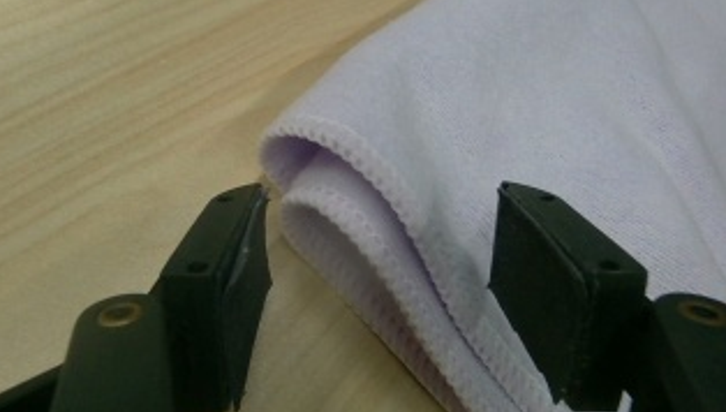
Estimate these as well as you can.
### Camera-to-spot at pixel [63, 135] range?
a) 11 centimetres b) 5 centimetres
a) 11 centimetres

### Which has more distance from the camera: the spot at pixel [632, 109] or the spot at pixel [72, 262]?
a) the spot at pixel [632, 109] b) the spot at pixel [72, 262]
a) the spot at pixel [632, 109]

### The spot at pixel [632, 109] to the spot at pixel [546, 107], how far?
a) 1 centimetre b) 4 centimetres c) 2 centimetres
b) 4 centimetres

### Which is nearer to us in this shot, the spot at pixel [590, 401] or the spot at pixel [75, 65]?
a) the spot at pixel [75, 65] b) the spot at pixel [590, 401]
b) the spot at pixel [590, 401]

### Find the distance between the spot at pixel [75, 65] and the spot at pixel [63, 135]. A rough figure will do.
2 centimetres

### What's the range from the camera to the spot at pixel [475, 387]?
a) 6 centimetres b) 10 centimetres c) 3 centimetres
b) 10 centimetres

